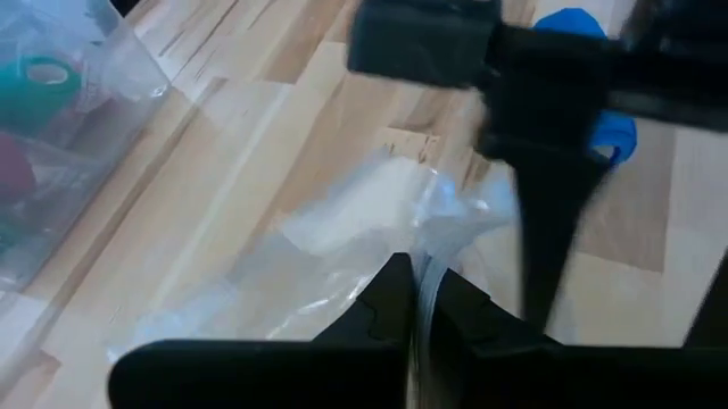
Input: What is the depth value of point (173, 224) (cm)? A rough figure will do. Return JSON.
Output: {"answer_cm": 27}
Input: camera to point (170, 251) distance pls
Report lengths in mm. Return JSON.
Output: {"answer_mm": 256}
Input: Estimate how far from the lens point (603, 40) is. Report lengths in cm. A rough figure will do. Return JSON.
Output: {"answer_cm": 9}
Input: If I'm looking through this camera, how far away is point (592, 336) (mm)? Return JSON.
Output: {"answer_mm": 177}
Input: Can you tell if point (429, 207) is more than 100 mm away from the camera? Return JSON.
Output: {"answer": true}
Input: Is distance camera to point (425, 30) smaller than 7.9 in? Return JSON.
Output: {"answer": true}
